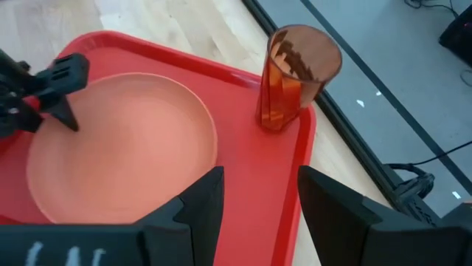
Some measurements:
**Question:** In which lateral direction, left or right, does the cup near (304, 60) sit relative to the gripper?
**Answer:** Right, judging by the image.

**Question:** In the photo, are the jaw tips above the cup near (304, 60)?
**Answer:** No.

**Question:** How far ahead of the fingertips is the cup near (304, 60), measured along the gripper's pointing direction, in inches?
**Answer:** It's 9.7 inches.

